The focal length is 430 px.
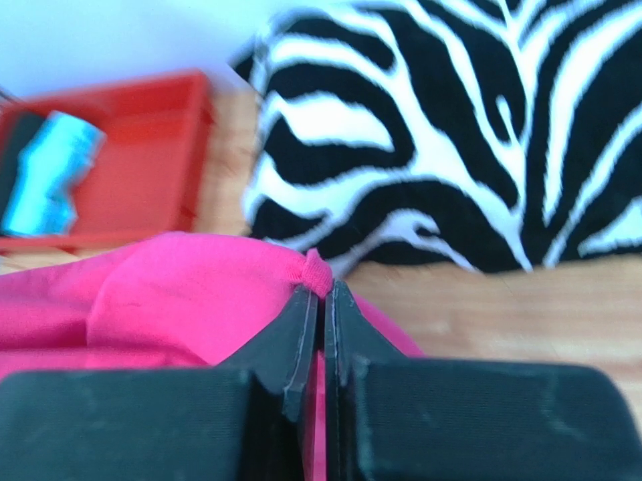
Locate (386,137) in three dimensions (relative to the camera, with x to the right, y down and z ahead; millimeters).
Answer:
(71, -111, 467)

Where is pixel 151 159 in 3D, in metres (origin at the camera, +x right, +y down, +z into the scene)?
(-0.293, -0.139, 0.741)

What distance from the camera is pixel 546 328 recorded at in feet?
1.604

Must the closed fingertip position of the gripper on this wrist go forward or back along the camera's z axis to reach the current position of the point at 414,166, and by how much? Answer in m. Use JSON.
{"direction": "forward", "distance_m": 0.308}

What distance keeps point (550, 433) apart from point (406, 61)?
19.41 inches

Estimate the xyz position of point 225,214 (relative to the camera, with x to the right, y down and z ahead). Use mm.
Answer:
(-146, -39, 660)

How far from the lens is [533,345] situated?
1.592 feet

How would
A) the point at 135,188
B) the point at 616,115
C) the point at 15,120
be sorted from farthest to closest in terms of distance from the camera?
the point at 15,120 > the point at 135,188 > the point at 616,115

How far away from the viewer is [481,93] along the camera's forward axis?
443mm

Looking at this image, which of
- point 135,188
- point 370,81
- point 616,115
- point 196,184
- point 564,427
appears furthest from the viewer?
point 135,188

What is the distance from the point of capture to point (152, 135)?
0.764 m

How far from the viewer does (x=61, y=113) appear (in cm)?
77.9

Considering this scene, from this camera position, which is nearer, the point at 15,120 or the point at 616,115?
the point at 616,115

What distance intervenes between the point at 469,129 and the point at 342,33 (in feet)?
0.654

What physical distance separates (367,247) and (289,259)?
0.371 metres

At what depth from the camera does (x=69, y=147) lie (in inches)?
29.56

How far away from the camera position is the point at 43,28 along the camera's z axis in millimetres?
657

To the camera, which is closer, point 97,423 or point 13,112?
point 97,423

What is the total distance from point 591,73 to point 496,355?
12.19 inches

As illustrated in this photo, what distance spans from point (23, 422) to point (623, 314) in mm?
573

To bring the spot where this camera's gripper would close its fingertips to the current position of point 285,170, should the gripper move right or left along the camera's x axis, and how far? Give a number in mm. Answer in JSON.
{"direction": "left", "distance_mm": 41}

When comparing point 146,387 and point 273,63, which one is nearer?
point 146,387

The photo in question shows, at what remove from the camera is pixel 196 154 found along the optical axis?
2.181ft

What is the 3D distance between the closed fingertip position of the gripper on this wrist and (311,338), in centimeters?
5.5

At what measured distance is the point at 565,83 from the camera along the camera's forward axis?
0.421 m

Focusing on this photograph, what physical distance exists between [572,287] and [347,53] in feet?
1.240

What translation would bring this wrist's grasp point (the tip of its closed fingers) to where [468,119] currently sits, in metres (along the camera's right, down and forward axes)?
(0.153, -0.141, 0.294)
